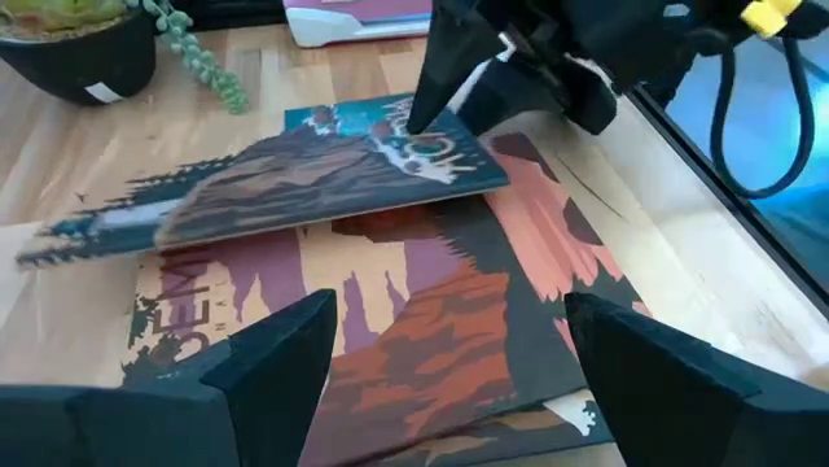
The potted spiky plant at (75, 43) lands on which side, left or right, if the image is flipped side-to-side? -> Right.
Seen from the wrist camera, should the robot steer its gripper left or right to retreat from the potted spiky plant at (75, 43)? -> Right.
